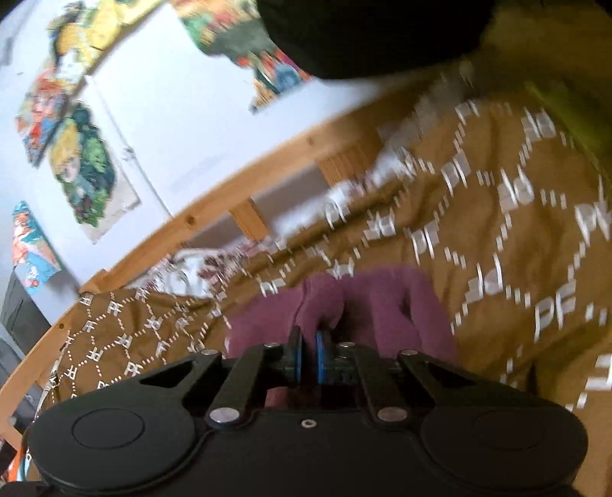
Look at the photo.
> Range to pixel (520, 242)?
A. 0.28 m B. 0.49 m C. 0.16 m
C.
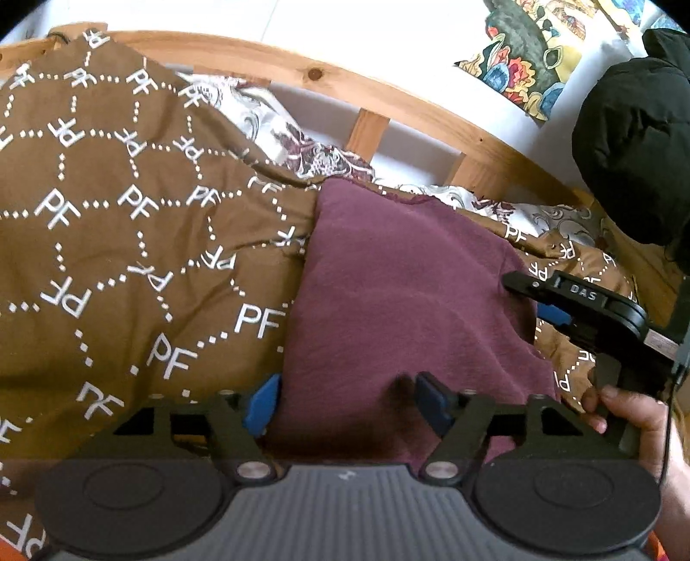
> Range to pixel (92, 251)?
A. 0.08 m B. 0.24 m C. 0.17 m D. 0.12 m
C.
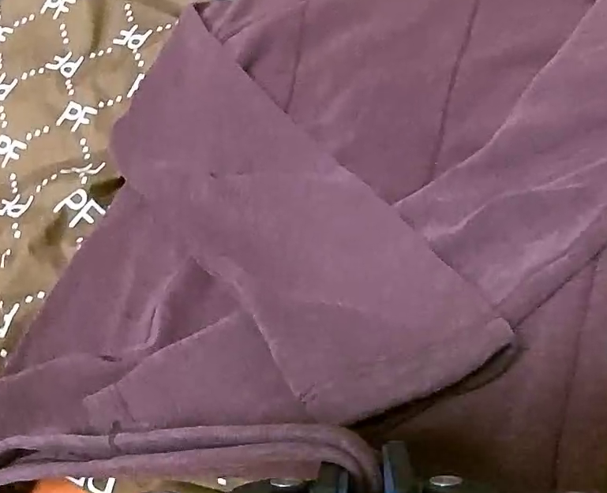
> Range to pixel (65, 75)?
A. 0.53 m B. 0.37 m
A.
